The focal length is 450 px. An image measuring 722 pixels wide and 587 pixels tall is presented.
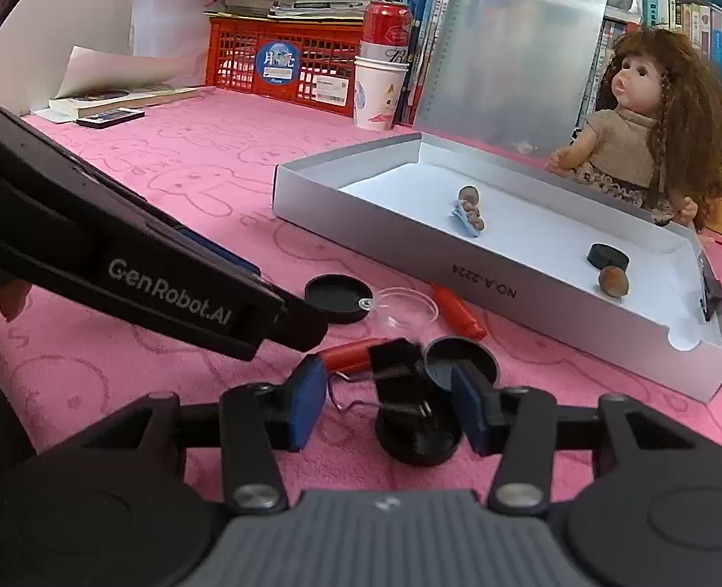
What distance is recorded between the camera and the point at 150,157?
383mm

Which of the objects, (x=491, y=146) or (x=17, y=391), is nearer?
(x=17, y=391)

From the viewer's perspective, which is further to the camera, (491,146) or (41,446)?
(491,146)

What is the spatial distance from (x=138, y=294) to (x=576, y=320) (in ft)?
0.659

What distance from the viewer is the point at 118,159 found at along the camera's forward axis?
1.214ft

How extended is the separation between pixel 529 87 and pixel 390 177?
0.287 m

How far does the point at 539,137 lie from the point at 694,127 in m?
0.229

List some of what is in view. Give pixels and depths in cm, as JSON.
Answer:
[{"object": "black round cap", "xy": [417, 439], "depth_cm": 15.3}, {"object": "shallow grey box", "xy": [394, 260], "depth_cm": 26.1}, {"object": "black binder clip", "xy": [397, 375], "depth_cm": 15.6}]

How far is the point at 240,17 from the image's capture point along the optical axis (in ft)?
2.170

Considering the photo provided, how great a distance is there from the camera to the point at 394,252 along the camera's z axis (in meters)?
0.259

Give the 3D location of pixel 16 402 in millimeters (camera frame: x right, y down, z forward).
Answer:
(-139, 47, 139)

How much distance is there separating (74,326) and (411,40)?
1.926 ft

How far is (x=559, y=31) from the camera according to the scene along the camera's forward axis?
1.581 ft

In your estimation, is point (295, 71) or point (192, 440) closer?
point (192, 440)

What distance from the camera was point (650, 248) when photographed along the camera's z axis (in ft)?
1.183

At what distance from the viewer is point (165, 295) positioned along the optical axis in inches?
3.63

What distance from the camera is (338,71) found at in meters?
0.640

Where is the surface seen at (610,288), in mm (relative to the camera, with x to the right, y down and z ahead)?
(163, -1, 264)
